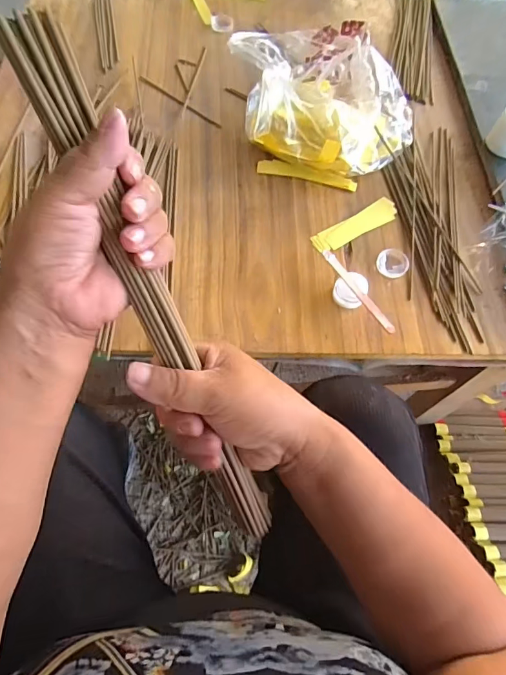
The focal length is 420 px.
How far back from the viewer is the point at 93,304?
0.223 metres

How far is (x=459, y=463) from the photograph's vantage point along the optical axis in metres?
0.727

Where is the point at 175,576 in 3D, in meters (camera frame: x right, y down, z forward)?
(-0.133, 0.412, 0.718)

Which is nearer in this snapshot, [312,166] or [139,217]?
[139,217]

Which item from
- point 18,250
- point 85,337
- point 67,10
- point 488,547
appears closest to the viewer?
point 18,250

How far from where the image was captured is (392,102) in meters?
0.596

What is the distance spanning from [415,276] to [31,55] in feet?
1.419

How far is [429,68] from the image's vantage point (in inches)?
27.13

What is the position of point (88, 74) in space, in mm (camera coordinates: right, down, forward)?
(-247, -396, 627)

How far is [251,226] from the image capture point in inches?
20.66

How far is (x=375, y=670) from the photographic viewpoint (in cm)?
22.3

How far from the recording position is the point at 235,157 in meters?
0.576

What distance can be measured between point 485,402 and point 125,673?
87.7 centimetres

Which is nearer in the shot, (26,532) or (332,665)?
(332,665)

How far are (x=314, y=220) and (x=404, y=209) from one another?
0.402ft

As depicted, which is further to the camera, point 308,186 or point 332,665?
point 308,186

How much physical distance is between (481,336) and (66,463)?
1.496 ft

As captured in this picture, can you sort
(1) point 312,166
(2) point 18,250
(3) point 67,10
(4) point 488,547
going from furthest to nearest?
1. (3) point 67,10
2. (4) point 488,547
3. (1) point 312,166
4. (2) point 18,250

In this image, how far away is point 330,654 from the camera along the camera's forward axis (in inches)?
9.02

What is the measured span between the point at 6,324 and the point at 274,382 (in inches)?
5.93

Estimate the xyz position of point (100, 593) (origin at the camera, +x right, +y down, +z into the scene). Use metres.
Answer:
(-0.129, 0.216, 0.352)

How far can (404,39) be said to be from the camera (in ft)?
2.369
